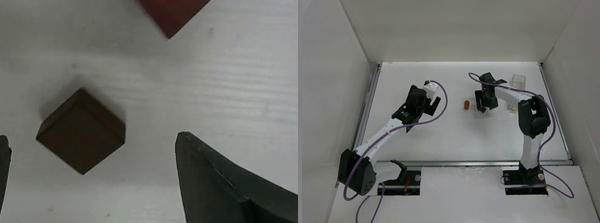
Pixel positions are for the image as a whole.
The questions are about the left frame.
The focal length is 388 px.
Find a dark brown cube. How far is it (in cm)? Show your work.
Pixel: (81, 132)
Edge pixels: (55, 110), (108, 155)
Size in the image = sqrt((108 - 55)**2 + (155 - 110)**2) = 70 px
Physical size ~ 3.2 cm
Depth = focal length * physical size / size in the image = 388 * 3.2 / 70 = 17.7 cm
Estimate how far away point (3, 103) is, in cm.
18.3
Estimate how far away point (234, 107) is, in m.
0.177
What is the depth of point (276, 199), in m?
0.082
